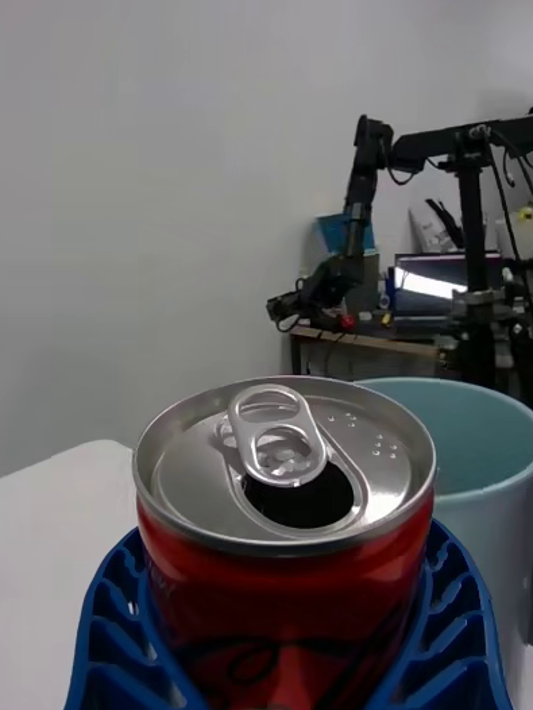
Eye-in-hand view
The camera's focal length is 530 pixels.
Q1. What's the distance from my viewpoint to pixel (x=85, y=223) (metres)? Just the number.
A1. 1.3

Q2. What's the distance from my viewpoint to pixel (x=324, y=208) (metres)? Just the number.
A2. 2.0

Q3. What's the distance from my viewpoint to pixel (x=167, y=265) (metres)? Just the number.
A3. 1.5

Q4. What's the distance from my viewpoint to pixel (x=147, y=421) (metres)? Just the number.
A4. 1.6

